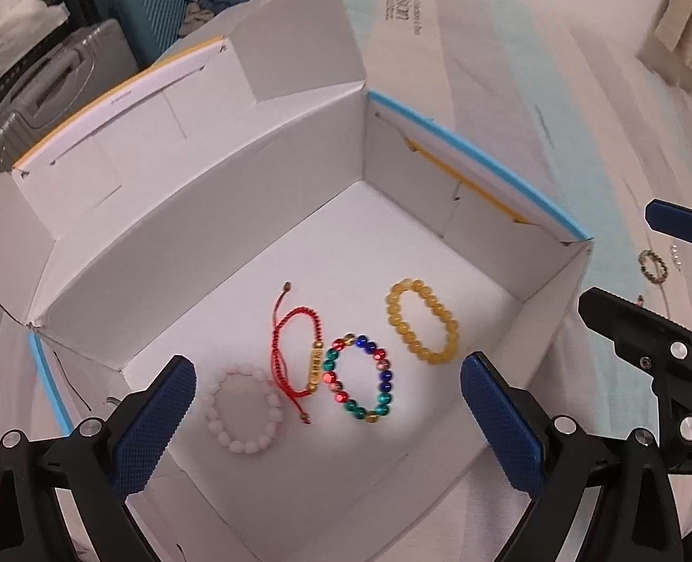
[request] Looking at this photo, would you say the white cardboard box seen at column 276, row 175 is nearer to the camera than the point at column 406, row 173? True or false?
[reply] True.
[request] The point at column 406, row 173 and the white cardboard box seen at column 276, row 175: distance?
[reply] In the real scene, the point at column 406, row 173 and the white cardboard box seen at column 276, row 175 are separated by 12.3 centimeters, point to point.
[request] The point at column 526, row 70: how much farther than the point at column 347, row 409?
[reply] The depth of the point at column 526, row 70 minus the depth of the point at column 347, row 409 comes out to 26.6 centimeters.
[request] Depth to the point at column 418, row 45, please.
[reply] The point at column 418, row 45 is at a depth of 51.8 centimeters.
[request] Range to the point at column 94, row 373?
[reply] The point at column 94, row 373 appears at a camera distance of 19.9 centimeters.
